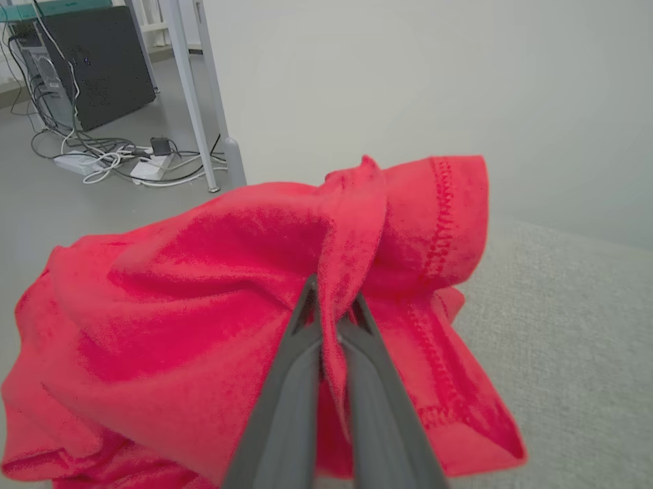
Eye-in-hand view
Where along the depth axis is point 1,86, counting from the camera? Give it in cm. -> 192.7
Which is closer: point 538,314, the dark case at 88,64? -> point 538,314
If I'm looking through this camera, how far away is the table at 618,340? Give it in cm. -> 18.3
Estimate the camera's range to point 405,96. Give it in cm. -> 57.3
